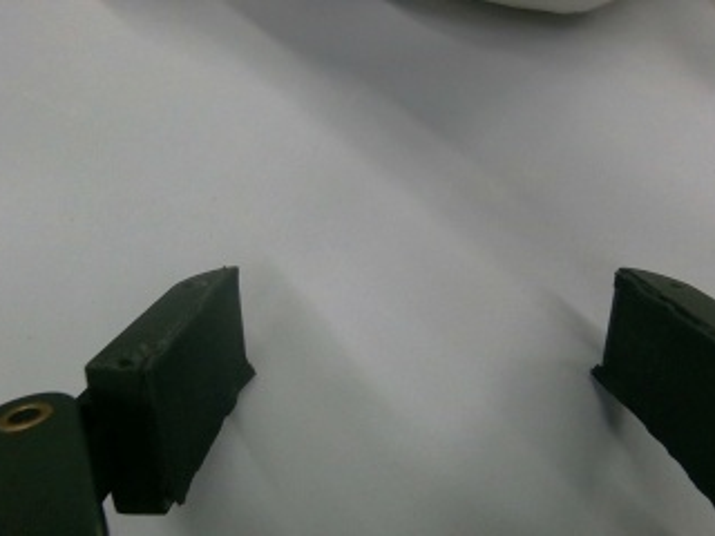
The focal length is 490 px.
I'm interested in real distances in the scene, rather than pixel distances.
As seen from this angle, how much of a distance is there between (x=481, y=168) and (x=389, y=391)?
0.064m

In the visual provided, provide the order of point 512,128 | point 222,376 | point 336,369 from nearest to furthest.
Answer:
1. point 222,376
2. point 336,369
3. point 512,128

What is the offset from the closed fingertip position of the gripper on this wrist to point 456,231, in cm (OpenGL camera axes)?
(0.9, 1.5, -0.5)

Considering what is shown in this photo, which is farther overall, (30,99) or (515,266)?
(30,99)

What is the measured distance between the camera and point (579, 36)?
0.491 ft

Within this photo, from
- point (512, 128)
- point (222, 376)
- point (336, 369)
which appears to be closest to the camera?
point (222, 376)

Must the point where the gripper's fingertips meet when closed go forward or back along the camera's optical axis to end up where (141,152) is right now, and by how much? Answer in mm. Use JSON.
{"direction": "forward", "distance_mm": 22}

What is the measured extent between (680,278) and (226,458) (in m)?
0.106

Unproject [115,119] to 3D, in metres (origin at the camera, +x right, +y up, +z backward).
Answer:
(-0.068, 0.042, -0.141)

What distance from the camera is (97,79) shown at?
0.149 meters

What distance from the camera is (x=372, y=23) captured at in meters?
0.157

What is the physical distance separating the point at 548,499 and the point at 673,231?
72mm

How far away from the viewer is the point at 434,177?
12.5cm

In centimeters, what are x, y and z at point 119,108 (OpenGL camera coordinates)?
(-6.8, 4.6, -14.3)

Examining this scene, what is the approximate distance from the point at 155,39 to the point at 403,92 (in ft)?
0.270

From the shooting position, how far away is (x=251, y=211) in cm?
12.3

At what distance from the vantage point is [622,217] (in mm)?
116

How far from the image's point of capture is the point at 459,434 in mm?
94

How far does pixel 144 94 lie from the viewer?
14.5 cm

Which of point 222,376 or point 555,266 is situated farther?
point 555,266

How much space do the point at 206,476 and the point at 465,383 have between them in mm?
53

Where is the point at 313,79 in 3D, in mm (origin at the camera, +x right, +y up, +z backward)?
(-13, 56, -145)

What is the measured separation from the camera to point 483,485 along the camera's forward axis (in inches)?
3.51

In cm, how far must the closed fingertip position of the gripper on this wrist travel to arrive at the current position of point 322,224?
3.0

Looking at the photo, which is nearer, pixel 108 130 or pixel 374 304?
pixel 374 304

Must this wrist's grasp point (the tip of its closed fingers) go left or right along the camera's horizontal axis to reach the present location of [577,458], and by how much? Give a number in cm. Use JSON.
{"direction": "right", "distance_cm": 2.7}

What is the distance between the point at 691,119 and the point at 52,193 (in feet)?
0.571
